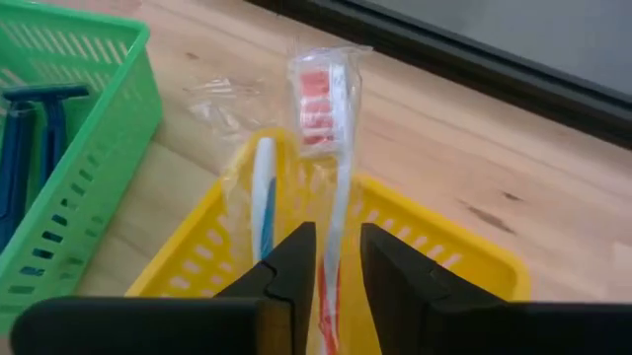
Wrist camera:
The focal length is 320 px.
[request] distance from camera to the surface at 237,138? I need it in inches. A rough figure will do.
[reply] 8 inches.
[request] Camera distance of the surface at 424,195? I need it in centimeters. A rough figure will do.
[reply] 18 centimeters.
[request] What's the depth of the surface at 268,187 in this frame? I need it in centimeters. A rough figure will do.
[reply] 12 centimeters.
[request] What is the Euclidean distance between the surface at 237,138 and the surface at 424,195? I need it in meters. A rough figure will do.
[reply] 0.11 meters.
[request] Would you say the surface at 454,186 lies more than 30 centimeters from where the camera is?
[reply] No.
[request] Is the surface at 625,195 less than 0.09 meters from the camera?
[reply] No.
